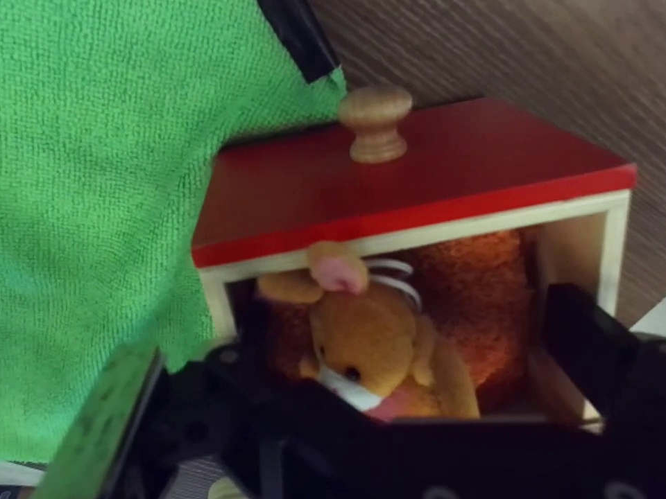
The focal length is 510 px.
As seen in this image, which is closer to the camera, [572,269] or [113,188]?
[572,269]

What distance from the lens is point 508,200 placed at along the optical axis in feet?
0.427

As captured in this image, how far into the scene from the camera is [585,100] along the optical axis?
21.6 centimetres

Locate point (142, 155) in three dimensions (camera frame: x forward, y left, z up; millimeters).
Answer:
(207, 78, 38)

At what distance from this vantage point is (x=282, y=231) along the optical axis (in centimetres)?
12.9

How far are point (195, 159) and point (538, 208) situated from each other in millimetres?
140

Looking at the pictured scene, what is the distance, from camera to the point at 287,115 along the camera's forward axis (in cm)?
20.2

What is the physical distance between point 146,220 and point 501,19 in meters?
0.166

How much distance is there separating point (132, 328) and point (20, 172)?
0.087 meters

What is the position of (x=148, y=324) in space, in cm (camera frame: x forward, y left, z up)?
(24.9, 9.1, -3.7)

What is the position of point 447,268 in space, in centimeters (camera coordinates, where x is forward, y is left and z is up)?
(17.1, -3.8, -0.6)

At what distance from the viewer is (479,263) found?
0.172 m

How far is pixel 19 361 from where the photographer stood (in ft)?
0.838

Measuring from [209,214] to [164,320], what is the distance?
12.1 centimetres

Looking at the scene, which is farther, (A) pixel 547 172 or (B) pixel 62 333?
(B) pixel 62 333

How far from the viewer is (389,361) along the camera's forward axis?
0.144 m

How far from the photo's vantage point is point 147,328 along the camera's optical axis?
25.0 centimetres

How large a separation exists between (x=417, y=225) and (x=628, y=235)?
17.5 cm

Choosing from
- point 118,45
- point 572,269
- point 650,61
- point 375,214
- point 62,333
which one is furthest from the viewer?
point 62,333

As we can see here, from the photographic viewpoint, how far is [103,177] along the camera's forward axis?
210mm

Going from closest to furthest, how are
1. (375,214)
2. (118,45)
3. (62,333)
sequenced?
(375,214) → (118,45) → (62,333)

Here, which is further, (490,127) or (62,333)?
(62,333)

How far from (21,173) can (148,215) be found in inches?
2.02
